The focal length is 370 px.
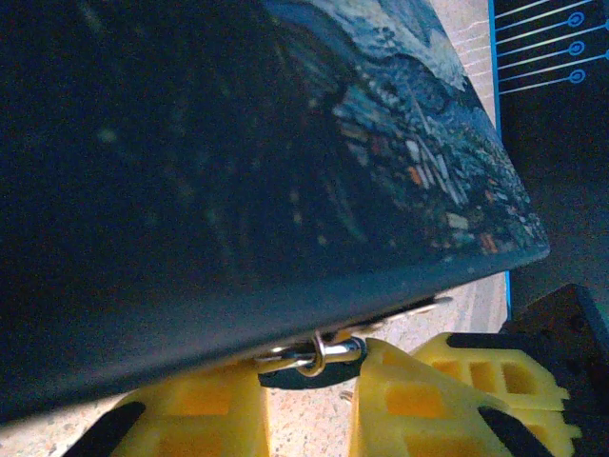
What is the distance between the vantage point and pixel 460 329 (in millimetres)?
391

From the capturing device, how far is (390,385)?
0.069 metres

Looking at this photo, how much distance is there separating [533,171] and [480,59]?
20.0cm

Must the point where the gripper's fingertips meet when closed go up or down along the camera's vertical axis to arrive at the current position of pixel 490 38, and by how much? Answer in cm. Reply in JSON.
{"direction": "up", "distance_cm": 31.2}

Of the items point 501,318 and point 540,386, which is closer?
point 540,386

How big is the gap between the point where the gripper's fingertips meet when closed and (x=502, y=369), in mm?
79

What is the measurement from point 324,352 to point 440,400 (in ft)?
0.087

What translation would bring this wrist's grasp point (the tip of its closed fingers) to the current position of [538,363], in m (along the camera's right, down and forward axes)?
(0.081, 0.013, 0.036)

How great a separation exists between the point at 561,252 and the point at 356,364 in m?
0.598

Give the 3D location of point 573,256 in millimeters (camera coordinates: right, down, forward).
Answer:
(395, 42, 539)

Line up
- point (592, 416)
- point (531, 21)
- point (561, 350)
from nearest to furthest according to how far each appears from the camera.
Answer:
point (592, 416) → point (561, 350) → point (531, 21)

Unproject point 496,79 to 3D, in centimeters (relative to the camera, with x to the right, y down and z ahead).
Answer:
(28.5, -22.1, 54.6)

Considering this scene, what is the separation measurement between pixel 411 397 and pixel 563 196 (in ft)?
1.953

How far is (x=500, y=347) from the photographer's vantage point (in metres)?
0.132

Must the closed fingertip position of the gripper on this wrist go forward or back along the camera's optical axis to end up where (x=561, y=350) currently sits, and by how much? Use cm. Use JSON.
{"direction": "forward", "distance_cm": 4.6}

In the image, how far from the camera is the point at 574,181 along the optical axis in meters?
0.523

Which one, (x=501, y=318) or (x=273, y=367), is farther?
(x=501, y=318)

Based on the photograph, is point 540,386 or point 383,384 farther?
point 540,386

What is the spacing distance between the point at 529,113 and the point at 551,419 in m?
0.549

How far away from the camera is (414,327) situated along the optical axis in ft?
1.007

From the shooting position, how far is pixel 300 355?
8.1 cm

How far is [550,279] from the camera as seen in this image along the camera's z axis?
563 mm

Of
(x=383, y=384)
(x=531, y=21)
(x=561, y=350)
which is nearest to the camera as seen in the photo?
(x=383, y=384)

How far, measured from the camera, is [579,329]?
141mm

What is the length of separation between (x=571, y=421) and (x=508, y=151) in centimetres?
54.1

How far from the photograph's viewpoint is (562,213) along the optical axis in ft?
1.766

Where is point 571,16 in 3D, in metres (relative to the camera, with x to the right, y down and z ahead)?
(0.360, -0.285, 0.495)
